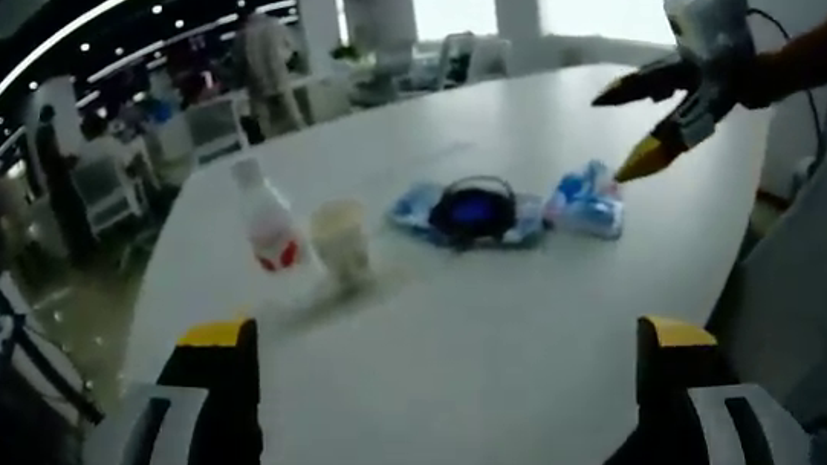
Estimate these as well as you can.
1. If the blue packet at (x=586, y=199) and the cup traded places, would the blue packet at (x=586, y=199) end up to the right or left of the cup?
left
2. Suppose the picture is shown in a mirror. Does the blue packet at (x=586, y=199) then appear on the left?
yes
